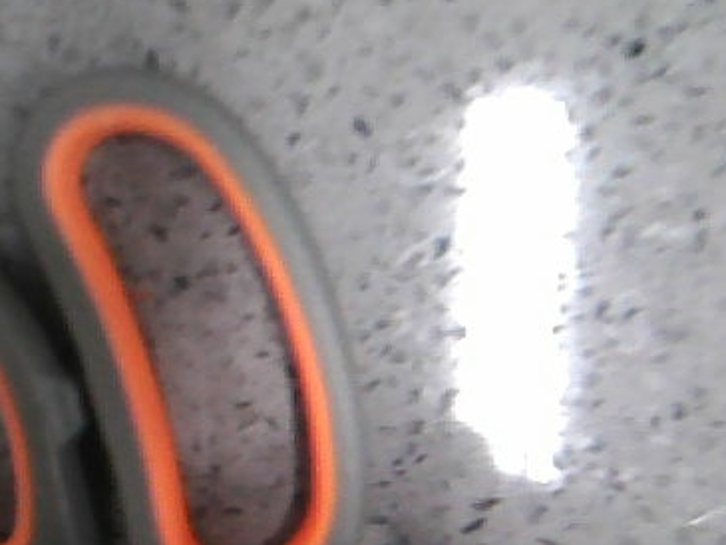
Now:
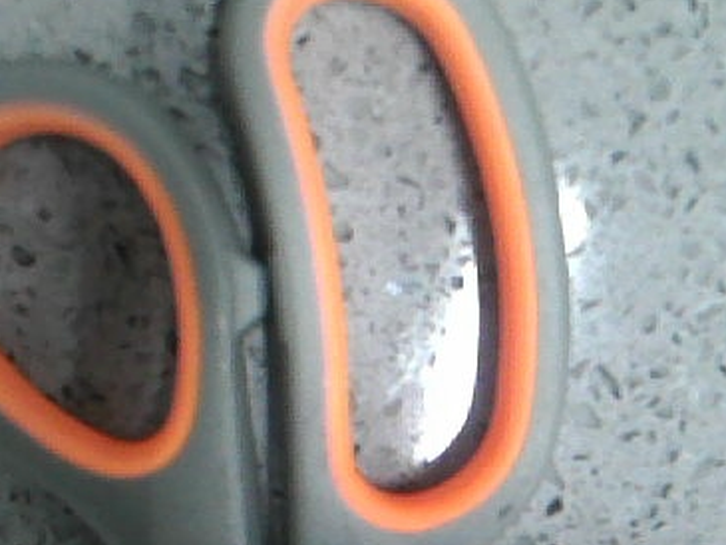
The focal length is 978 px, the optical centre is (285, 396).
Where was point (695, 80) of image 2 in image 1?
[344, 53]
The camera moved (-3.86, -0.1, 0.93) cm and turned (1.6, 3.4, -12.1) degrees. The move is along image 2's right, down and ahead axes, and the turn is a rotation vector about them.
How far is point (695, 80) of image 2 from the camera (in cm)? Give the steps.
In image 1: (344, 53)
Lens distortion: small
Without the rotation = (344, 53) rotated by (-1.6, -3.4, 12.1) degrees = (353, 98)
Parallax in x = 353 − 695 = -342 px
Pixels from centre = 353 − 285 = 68 px
Depth = (focal length × move right − pixels from centre × move ahead) ÷ parallax = (978 × (-3.86) − 68 × 0.93) ÷ (-342) = (-3775.08 − 63.24) ÷ (-342) = -3838.32 ÷ (-342) = 11.2 cm
